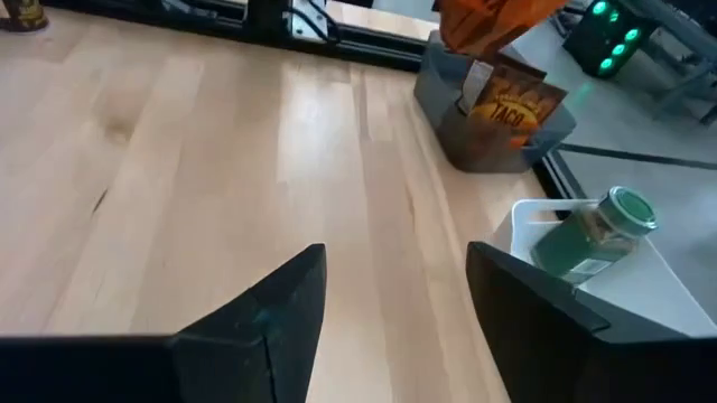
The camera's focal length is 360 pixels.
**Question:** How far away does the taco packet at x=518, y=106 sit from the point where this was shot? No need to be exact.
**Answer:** 39 centimeters

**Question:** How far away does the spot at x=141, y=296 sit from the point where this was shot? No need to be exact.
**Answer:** 27 centimeters

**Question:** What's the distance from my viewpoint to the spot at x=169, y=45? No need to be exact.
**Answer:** 46 centimeters

